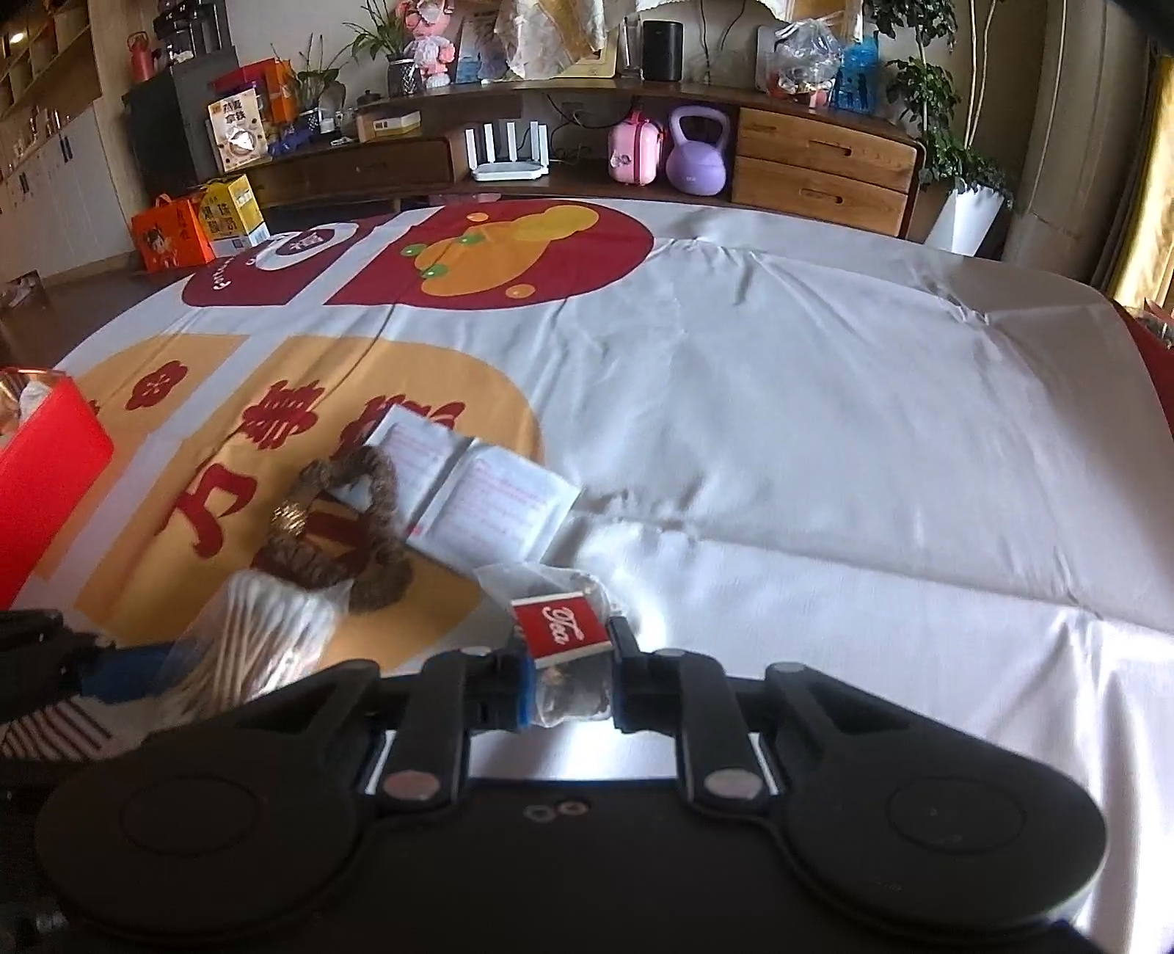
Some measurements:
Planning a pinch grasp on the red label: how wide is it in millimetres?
19 mm.
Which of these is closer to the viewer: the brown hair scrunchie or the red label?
The red label.
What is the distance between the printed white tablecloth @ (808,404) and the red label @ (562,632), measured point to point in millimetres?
198 mm.
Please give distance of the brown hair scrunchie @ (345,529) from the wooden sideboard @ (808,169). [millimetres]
1510 mm.
